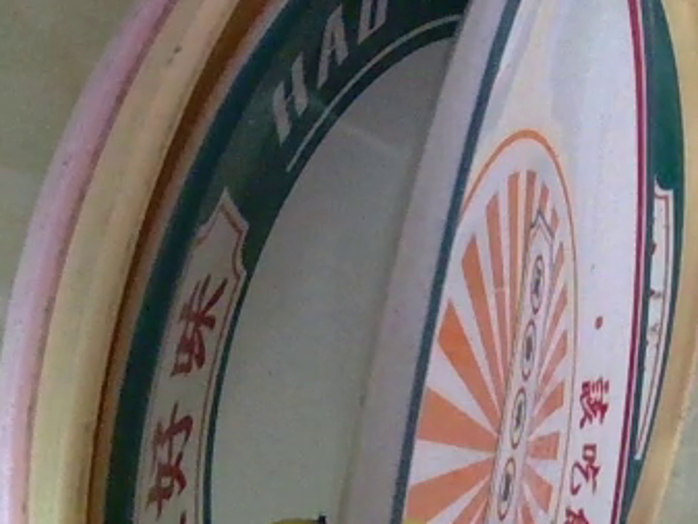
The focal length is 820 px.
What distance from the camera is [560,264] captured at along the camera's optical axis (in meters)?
0.17

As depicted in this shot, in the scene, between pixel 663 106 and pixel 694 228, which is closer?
pixel 663 106

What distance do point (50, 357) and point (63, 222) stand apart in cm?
1.4

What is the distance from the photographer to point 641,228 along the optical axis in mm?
196

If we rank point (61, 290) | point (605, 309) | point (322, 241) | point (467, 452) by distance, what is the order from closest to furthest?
1. point (61, 290)
2. point (322, 241)
3. point (467, 452)
4. point (605, 309)

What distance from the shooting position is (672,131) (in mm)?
192

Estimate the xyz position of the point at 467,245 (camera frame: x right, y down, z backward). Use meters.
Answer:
(0.017, -0.002, -0.119)

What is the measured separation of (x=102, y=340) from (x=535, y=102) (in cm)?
8.8

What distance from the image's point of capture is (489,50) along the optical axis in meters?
0.07

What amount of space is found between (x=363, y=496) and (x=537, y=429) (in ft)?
0.39

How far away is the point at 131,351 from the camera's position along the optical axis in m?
0.08

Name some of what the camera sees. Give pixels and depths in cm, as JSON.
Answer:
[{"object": "teal-rimmed plate", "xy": [270, 241], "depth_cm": 10.4}]

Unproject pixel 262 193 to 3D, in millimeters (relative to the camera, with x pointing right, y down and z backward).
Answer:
(-11, -8, -98)

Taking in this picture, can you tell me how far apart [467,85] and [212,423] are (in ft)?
0.18

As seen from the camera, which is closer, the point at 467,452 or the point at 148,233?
the point at 148,233

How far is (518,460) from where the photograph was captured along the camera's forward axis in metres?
0.16

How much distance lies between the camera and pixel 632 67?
0.17 metres

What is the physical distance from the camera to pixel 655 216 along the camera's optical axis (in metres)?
0.20
